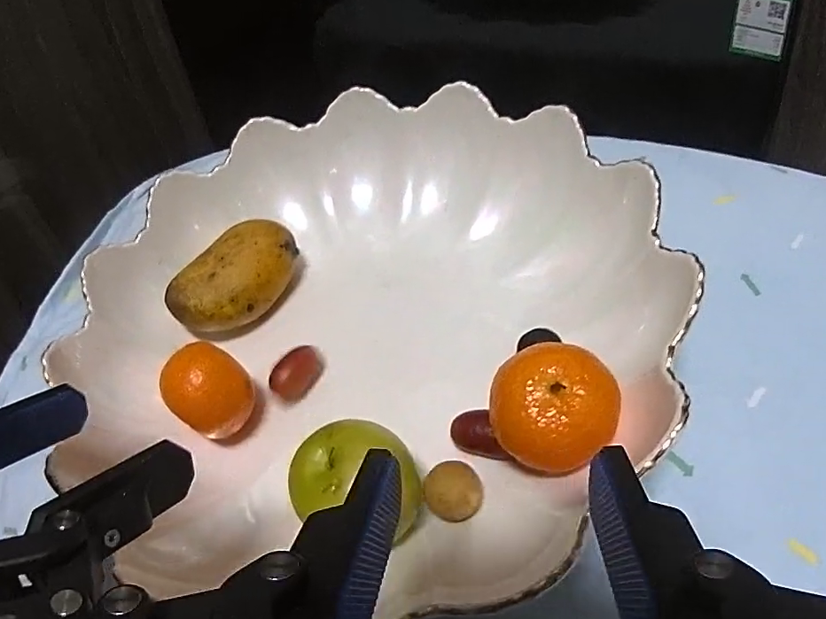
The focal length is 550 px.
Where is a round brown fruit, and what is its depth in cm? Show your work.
Location: (453, 493)
Edges: (433, 512), (474, 470)
Size in the image = sqrt((474 - 433)^2 + (512 - 470)^2) = 59 px
True size: about 2.2 cm
Distance from the camera = focal length * true size / size in the image = 550 * 2.2 / 59 = 20.5 cm
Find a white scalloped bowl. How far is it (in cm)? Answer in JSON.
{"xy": [448, 230], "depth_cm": 29.4}
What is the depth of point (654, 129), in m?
0.451
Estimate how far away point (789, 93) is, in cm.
38.2
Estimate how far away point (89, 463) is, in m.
0.169
